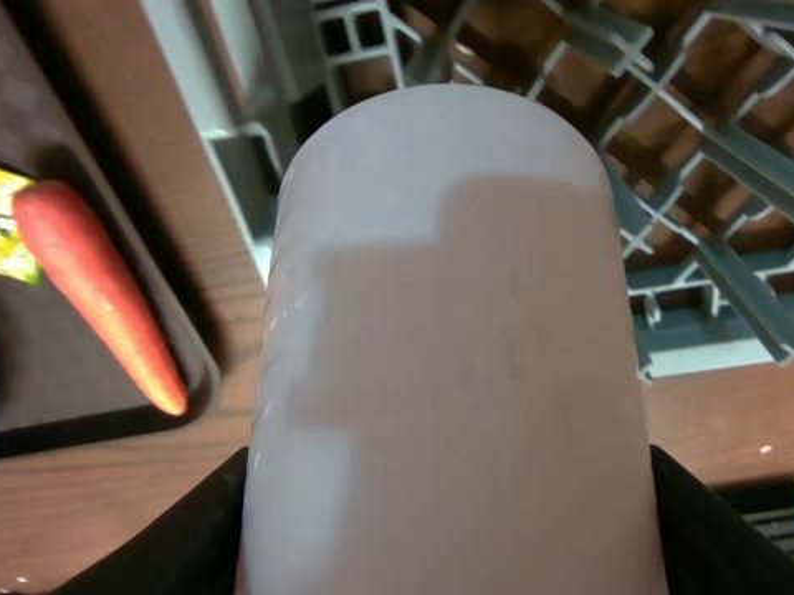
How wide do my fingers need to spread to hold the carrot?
2.8 cm
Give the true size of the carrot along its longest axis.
13.4 cm
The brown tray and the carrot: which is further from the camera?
the brown tray
